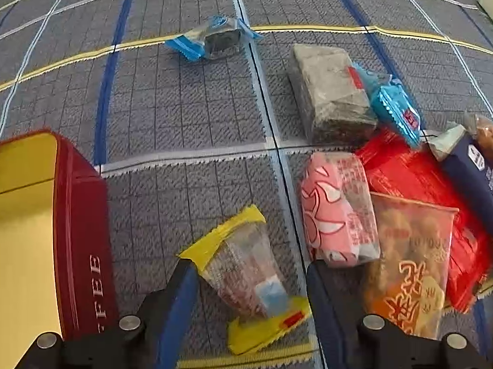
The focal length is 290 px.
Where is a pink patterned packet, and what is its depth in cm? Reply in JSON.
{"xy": [336, 207], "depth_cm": 11.8}
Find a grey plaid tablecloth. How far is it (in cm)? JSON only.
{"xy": [180, 108], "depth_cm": 17.0}
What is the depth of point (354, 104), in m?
0.14
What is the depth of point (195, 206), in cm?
14.7
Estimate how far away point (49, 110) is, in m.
0.17
